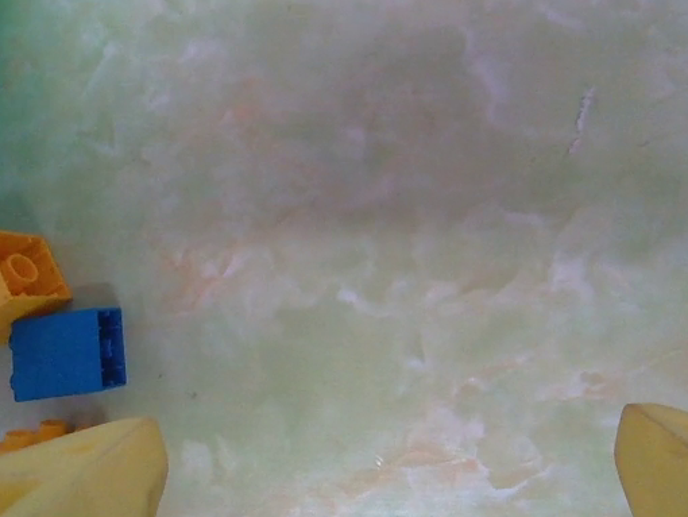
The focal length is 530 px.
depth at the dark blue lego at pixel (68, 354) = 8 in
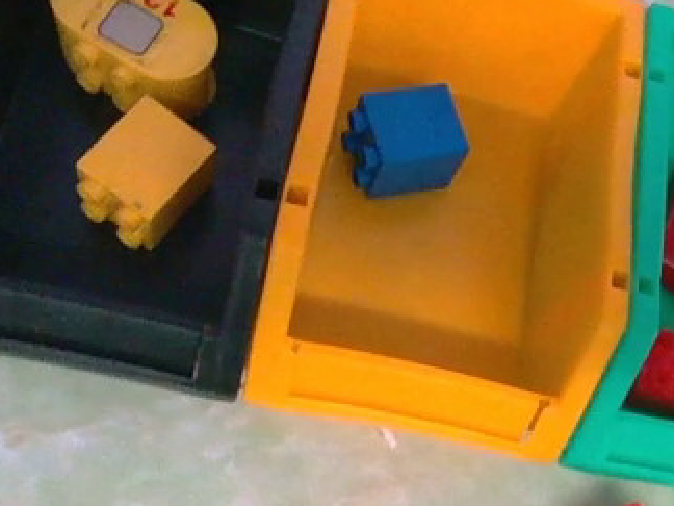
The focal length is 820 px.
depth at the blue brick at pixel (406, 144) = 13 in
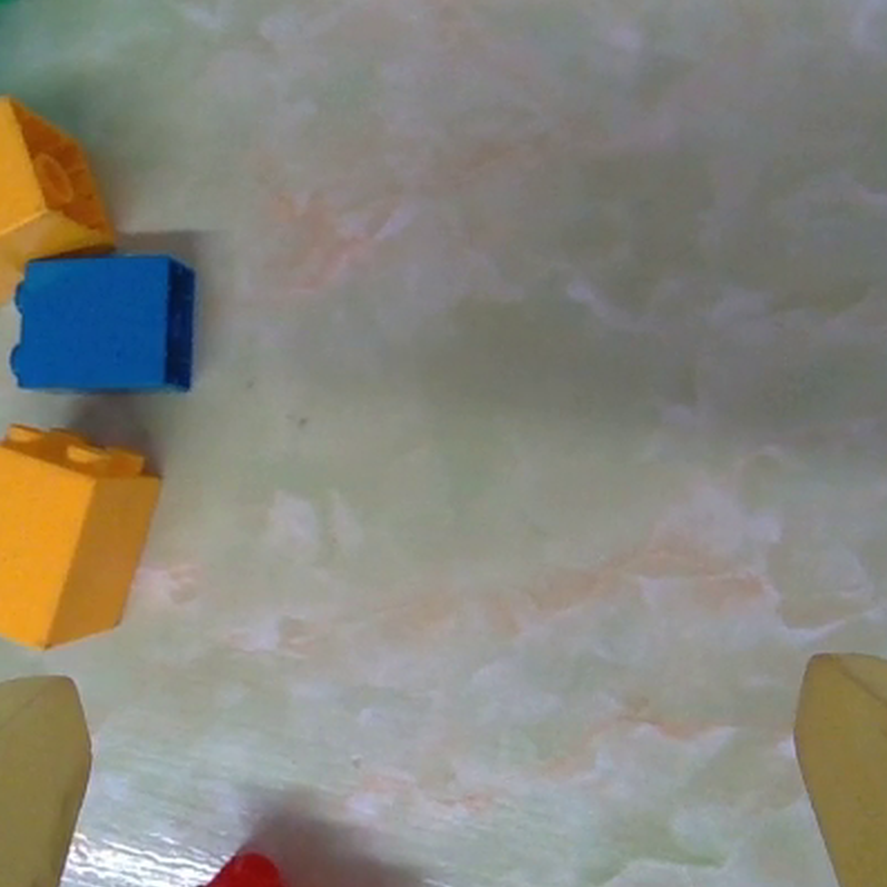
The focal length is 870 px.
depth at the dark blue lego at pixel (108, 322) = 8 in
